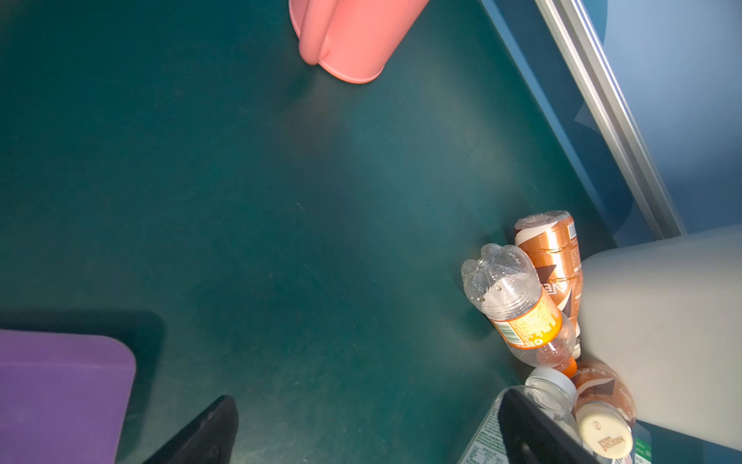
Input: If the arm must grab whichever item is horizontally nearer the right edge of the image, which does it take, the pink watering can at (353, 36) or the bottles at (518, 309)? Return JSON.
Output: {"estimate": "the bottles"}
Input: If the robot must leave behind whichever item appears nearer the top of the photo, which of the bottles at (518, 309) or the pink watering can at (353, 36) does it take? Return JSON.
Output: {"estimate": "the bottles"}
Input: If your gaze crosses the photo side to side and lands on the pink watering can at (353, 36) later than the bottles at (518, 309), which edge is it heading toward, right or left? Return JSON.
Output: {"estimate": "left"}
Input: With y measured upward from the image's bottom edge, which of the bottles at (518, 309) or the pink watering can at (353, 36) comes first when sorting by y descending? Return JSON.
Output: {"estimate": "the pink watering can"}
